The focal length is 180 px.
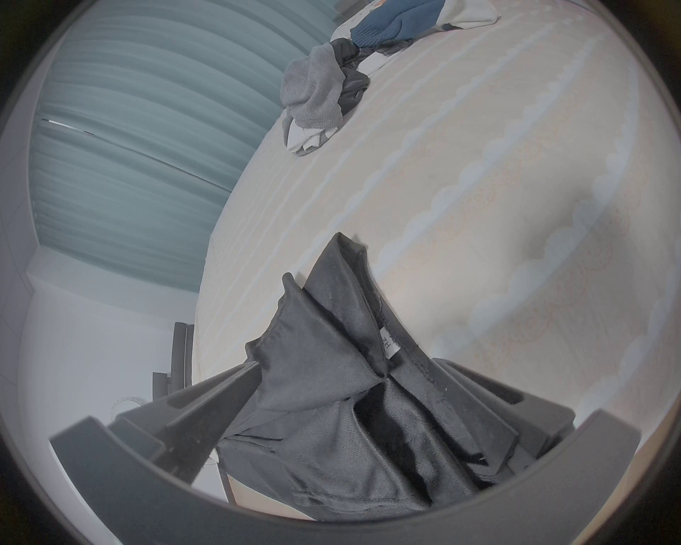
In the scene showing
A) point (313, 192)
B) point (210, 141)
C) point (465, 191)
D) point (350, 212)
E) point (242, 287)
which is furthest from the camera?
point (210, 141)

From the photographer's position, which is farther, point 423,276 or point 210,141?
point 210,141

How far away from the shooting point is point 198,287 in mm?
2093

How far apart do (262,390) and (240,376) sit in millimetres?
167

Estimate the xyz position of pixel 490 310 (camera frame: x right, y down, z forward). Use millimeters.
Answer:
(83, 21, 84)

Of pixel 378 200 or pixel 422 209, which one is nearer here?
pixel 422 209

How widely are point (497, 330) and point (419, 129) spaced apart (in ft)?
0.610

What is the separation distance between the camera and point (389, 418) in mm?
94

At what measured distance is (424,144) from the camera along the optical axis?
0.137 meters

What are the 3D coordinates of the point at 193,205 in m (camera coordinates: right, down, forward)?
(-1.310, -0.602, 1.300)

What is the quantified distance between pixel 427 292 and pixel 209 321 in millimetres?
709

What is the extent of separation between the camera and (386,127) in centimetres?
17.7

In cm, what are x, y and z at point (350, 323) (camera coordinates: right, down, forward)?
(0.8, 3.6, 13.1)

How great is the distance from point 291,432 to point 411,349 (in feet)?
0.511

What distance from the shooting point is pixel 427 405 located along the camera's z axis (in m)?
0.088

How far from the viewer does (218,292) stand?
0.530 metres

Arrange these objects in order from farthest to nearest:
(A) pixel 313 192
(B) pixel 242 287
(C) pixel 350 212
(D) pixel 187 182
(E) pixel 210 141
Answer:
(D) pixel 187 182 → (E) pixel 210 141 → (B) pixel 242 287 → (A) pixel 313 192 → (C) pixel 350 212

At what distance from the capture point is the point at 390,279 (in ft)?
0.440

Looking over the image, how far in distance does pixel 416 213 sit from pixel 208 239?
207.7 centimetres

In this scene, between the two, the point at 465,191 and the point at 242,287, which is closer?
the point at 465,191

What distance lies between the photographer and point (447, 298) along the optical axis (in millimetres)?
103

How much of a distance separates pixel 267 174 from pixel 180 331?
7.790 feet

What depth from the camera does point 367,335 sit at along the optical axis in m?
0.119
